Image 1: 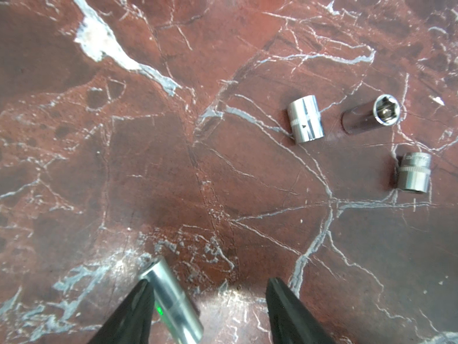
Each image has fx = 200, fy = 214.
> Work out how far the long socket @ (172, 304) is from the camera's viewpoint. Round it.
About 9 cm
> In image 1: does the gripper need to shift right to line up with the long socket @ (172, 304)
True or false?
False
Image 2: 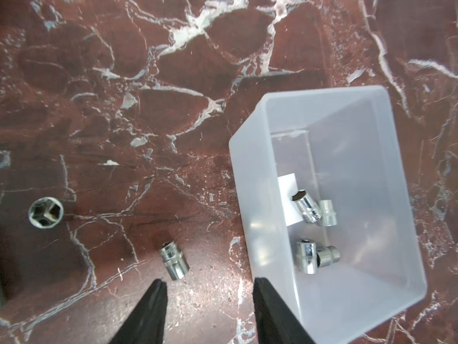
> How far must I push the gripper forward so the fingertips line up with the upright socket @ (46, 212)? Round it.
About 4 cm
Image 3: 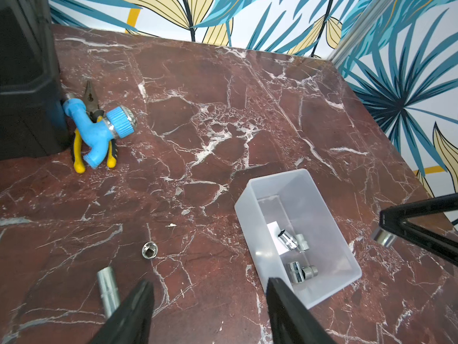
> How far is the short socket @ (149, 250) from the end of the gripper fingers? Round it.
About 17 cm
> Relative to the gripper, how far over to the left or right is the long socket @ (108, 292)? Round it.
Left by 11 cm
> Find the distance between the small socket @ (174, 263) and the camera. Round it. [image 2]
About 16 cm
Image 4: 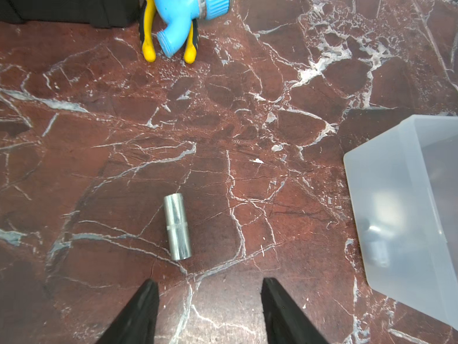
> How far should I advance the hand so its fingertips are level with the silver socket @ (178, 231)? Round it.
About 6 cm
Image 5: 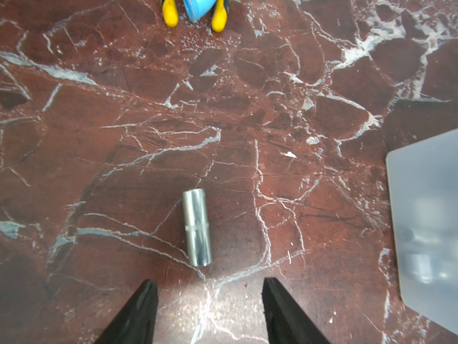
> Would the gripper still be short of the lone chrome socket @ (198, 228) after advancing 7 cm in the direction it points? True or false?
False
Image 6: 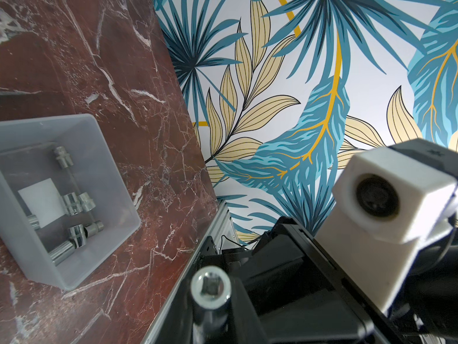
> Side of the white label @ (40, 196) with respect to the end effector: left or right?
Left
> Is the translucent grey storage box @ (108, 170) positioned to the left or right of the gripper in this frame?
Left
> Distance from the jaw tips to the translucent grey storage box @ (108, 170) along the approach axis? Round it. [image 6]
About 17 cm
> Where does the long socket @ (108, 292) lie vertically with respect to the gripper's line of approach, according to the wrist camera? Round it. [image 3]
Down by 11 cm
